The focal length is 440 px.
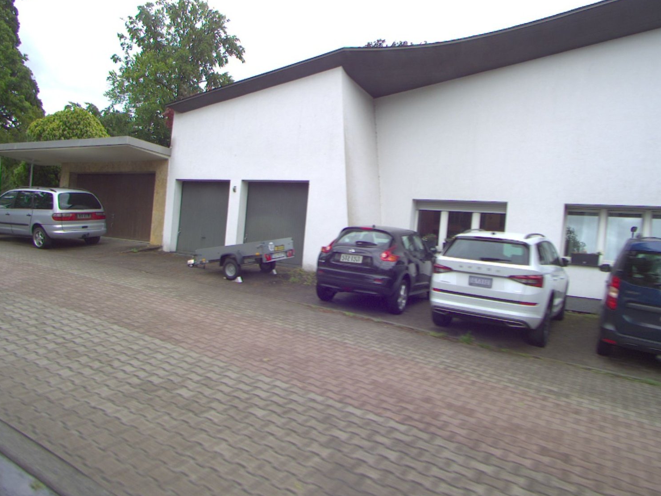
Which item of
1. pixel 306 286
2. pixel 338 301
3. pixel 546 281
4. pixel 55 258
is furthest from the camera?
pixel 55 258

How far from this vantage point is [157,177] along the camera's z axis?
572 inches

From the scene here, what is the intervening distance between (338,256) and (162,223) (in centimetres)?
840

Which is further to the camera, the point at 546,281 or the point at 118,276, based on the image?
the point at 118,276

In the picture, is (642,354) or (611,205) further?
(611,205)

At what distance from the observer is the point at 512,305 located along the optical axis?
6167mm

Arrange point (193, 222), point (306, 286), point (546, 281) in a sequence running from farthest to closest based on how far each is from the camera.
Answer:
point (193, 222) > point (306, 286) > point (546, 281)

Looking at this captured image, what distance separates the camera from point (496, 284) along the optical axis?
623 centimetres

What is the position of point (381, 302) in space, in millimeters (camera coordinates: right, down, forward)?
(1089, 1107, 9307)

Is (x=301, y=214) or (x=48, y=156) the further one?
(x=48, y=156)

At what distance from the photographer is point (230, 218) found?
12963 mm

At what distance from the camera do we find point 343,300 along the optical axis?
9.02m

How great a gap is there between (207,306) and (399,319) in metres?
3.24

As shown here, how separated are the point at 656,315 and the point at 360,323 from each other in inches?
162

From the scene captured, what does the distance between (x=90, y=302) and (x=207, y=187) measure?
25.2ft

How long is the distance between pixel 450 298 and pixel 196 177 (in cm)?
973

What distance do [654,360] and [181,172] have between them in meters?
12.9

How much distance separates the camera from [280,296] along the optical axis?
28.6ft

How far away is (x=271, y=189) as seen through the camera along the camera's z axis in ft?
41.4

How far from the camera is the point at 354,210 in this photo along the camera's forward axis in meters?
11.2

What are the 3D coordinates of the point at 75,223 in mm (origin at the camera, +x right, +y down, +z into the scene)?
(-7597, -703, 13351)

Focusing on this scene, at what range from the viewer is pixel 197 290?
28.1 ft

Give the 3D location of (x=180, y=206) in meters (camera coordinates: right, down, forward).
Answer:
(-4.86, -1.30, 14.40)
